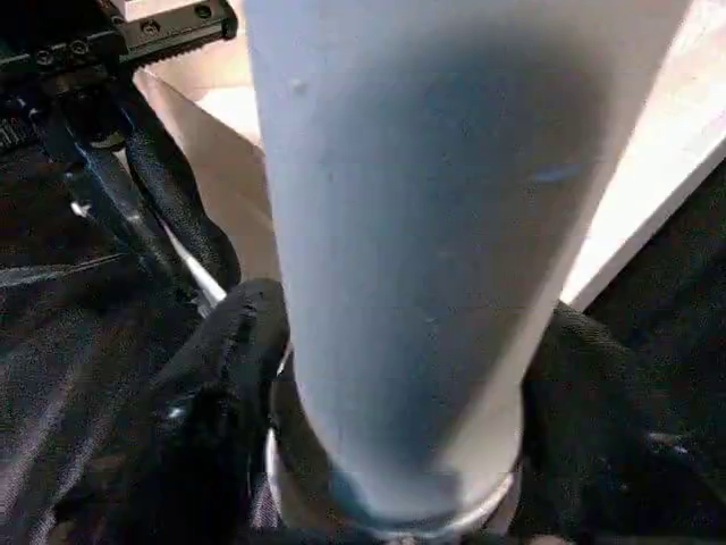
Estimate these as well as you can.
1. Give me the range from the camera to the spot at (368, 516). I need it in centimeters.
That's 7.8 cm.
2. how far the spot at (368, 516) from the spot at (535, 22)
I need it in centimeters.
About 7.7 cm.
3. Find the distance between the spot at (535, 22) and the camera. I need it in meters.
Around 0.036 m.
